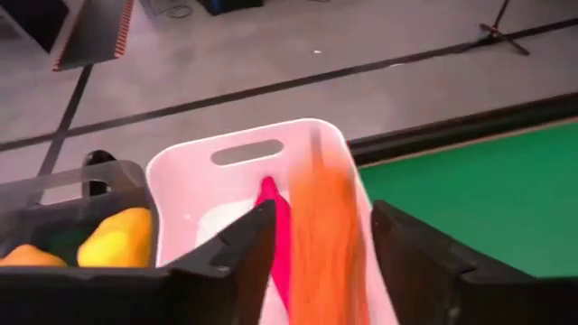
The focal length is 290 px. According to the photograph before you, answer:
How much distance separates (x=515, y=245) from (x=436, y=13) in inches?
90.00

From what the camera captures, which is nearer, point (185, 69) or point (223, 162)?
point (223, 162)

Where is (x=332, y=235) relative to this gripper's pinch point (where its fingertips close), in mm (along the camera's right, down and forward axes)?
(14, 22, 61)

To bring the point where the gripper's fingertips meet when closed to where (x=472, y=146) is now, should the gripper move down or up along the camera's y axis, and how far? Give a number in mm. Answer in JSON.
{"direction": "up", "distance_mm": 38}

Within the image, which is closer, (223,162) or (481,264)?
(481,264)

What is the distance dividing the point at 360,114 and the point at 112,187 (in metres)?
1.374

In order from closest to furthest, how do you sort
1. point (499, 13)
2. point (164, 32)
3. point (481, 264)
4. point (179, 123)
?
point (481, 264) → point (179, 123) → point (499, 13) → point (164, 32)

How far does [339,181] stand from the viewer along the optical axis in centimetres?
18.7

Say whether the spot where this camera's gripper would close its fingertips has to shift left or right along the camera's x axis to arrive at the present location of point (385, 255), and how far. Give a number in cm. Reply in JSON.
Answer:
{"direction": "right", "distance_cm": 1.9}

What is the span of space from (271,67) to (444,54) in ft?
3.429

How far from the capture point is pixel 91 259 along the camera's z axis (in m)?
0.198

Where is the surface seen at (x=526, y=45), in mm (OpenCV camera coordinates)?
(1382, -704, 1698)

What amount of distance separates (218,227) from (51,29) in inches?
123.90

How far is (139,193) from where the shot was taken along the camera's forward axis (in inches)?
8.72

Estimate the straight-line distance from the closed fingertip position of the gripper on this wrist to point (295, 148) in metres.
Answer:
0.125

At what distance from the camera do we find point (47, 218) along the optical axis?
238 millimetres

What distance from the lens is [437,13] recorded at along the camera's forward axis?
2.031 meters

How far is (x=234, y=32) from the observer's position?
7.140 ft

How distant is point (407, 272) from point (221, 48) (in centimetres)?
221.9

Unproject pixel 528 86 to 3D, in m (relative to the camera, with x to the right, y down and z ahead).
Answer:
(1.218, -0.407, 1.485)

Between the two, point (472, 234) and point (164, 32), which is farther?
point (164, 32)

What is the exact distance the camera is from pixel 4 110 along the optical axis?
1.870 metres

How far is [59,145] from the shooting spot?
5.240ft

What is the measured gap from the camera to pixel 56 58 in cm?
222.9

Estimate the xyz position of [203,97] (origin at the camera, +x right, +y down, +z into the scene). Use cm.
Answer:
(-52.0, -40.4, 172.5)

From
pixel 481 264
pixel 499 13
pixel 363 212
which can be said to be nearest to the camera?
pixel 481 264

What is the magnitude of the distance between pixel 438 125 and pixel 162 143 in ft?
4.806
